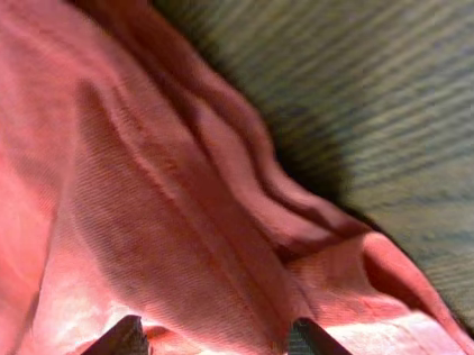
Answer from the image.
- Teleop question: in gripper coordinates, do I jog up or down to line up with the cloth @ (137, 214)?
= up
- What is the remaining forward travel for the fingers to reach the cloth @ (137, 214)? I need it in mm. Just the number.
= 17
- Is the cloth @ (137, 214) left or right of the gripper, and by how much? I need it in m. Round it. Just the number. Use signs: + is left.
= 0.02
